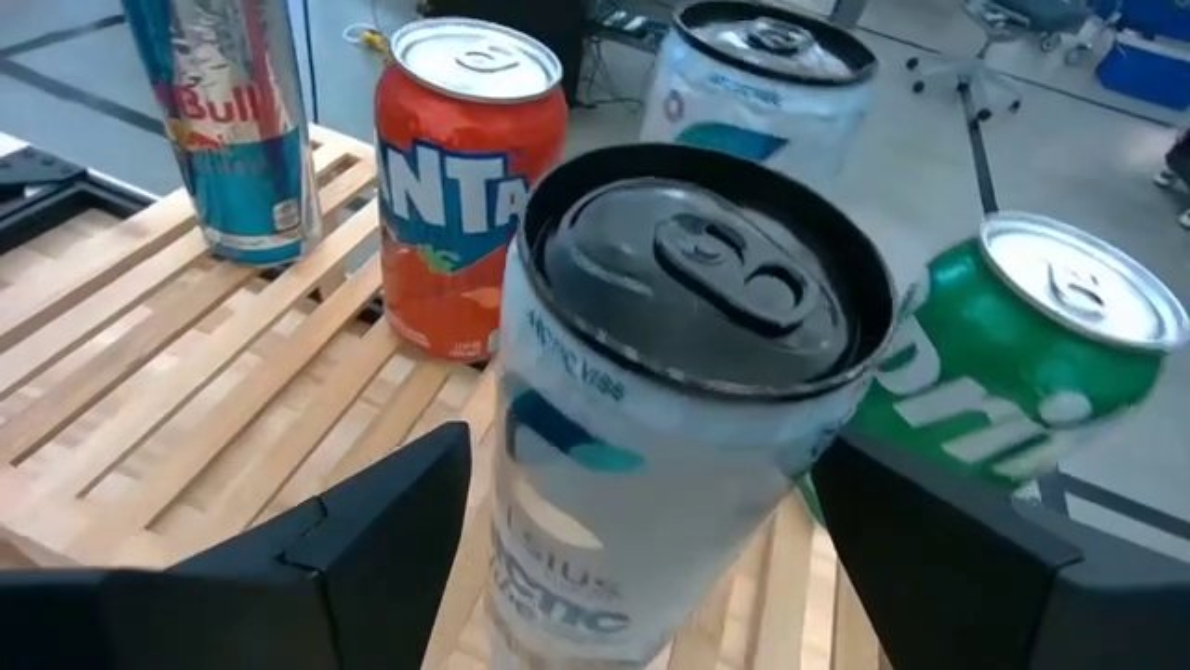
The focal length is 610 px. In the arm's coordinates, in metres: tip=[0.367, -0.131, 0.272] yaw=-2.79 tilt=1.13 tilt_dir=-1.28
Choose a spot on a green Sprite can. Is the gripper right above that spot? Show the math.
Green Sprite can: at (1016, 363)
Where the gripper would land: (649, 444)
Offset right in the picture: about 0.104 m
Offset up in the picture: about 0.044 m
Picture right, in the arm's axes = (cos(yaw), sin(yaw)) = (cos(-2.79), sin(-2.79)) = (-0.939, -0.344)
Picture up, in the arm's axes = (-sin(yaw), cos(yaw)) = (0.344, -0.939)
Move = offset right * picture right + offset up * picture up = 0.104 * (-0.939, -0.344) + 0.044 * (0.344, -0.939) = (-0.083, -0.077) m
New position = tip + move = (0.367, -0.131) + (-0.083, -0.077) = (0.284, -0.208) m
Distance to move = sqrt((-0.083)^2 + (-0.077)^2) = 0.113 m
Lined up (within 0.02 m)? 0.113 >= 0.02, so no
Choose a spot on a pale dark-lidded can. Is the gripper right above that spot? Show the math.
Pale dark-lidded can: at (755, 75)
Where the gripper would land: (649, 444)
Offset right in the picture: about 0.023 m
Offset up in the picture: about 0.080 m
Picture right, in the arm's axes = (cos(yaw), sin(yaw)) = (cos(-2.79), sin(-2.79)) = (-0.939, -0.344)
Picture up, in the arm's axes = (-sin(yaw), cos(yaw)) = (0.344, -0.939)
Move = offset right * picture right + offset up * picture up = 0.023 * (-0.939, -0.344) + 0.080 * (0.344, -0.939) = (0.006, -0.083) m
New position = tip + move = (0.367, -0.131) + (0.006, -0.083) = (0.373, -0.214) m
Distance to move = sqrt(0.006^2 + (-0.083)^2) = 0.083 m
Lined up (within 0.02 m)? 0.083 >= 0.02, so no
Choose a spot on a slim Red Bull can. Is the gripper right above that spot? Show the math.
Slim Red Bull can: at (225, 129)
Where the gripper would land: (649, 444)
Offset right in the picture: about -0.147 m
Offset up in the picture: about 0.153 m
Picture right, in the arm's axes = (cos(yaw), sin(yaw)) = (cos(-2.79), sin(-2.79)) = (-0.939, -0.344)
Picture up, in the arm's axes = (-sin(yaw), cos(yaw)) = (0.344, -0.939)
Move = offset right * picture right + offset up * picture up = -0.147 * (-0.939, -0.344) + 0.153 * (0.344, -0.939) = (0.191, -0.093) m
New position = tip + move = (0.367, -0.131) + (0.191, -0.093) = (0.558, -0.224) m
Distance to move = sqrt(0.191^2 + (-0.093)^2) = 0.212 m
Lined up (within 0.02 m)? 0.212 >= 0.02, so no
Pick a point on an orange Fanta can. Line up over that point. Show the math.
Orange Fanta can: at (465, 187)
Where the gripper would land: (649, 444)
Offset right in the picture: about -0.049 m
Offset up in the picture: about 0.107 m
Picture right, in the arm's axes = (cos(yaw), sin(yaw)) = (cos(-2.79), sin(-2.79)) = (-0.939, -0.344)
Picture up, in the arm's axes = (-sin(yaw), cos(yaw)) = (0.344, -0.939)
Move = offset right * picture right + offset up * picture up = -0.049 * (-0.939, -0.344) + 0.107 * (0.344, -0.939) = (0.083, -0.084) m
New position = tip + move = (0.367, -0.131) + (0.083, -0.084) = (0.450, -0.215) m
Distance to move = sqrt(0.083^2 + (-0.084)^2) = 0.118 m
Lined up already (within 0.02 m)? 0.118 >= 0.02, so no
